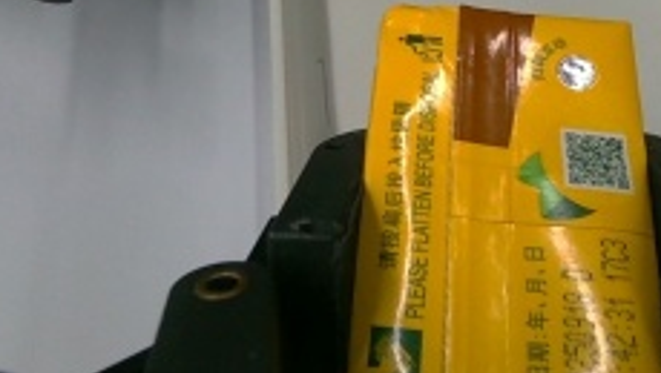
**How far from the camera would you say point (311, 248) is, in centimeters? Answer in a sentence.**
Point (311, 248) lies at roughly 7 cm from the camera.

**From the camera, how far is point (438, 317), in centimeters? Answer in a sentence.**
In camera coordinates, point (438, 317) has a depth of 8 cm.

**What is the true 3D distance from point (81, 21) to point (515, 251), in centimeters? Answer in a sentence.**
The segment joining point (81, 21) and point (515, 251) has a length of 28 cm.

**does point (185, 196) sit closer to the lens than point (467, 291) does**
no

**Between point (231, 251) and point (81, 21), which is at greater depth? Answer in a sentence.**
Of the two, point (231, 251) and point (81, 21), the farther is point (81, 21).

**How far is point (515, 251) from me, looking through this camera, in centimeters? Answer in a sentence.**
Relative to the camera, point (515, 251) sits at a depth of 8 cm.

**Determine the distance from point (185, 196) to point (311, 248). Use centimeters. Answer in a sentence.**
In the real scene, point (185, 196) and point (311, 248) are separated by 21 cm, point to point.

